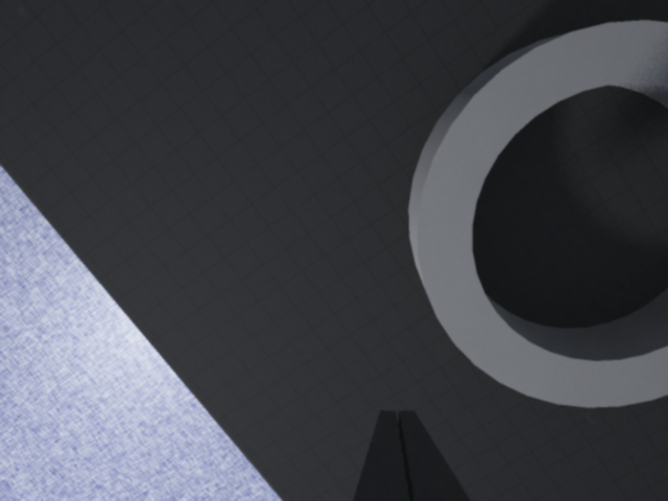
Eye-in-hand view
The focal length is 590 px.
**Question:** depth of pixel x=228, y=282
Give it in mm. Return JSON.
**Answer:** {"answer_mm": 191}

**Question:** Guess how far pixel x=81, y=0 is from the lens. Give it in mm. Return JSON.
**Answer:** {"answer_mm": 170}

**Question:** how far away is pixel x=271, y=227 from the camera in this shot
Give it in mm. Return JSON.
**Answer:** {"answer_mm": 186}

